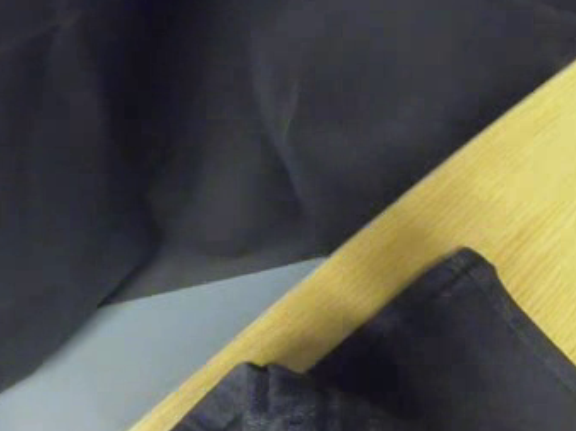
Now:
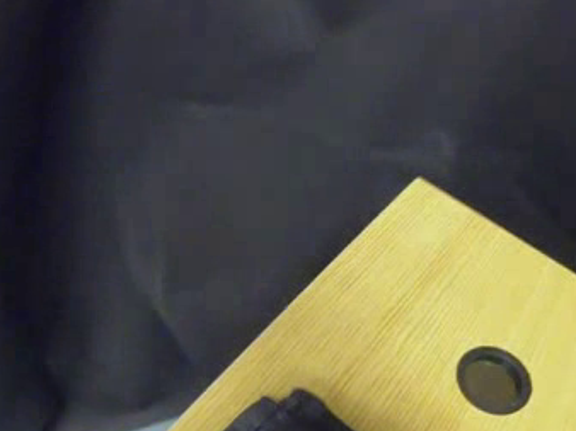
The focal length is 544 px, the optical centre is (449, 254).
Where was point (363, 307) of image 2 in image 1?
[543, 169]
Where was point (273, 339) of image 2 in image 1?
[437, 188]
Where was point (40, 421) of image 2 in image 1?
[131, 261]
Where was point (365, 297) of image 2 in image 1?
[545, 158]
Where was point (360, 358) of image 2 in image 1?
[534, 224]
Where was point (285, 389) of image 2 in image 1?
[449, 245]
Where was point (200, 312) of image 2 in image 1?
[327, 165]
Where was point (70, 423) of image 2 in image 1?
[164, 264]
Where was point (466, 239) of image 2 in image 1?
out of view
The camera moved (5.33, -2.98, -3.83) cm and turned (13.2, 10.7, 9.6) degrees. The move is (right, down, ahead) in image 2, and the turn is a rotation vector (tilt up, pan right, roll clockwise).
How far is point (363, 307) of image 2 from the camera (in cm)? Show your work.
Match in image 1: (543, 169)
Lens distortion: too large to triangulate
Estimated depth ≈ 39.5 cm
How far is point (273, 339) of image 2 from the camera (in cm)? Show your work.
Match in image 1: (437, 188)
Lens distortion: too large to triangulate
Estimated depth ≈ 34.6 cm
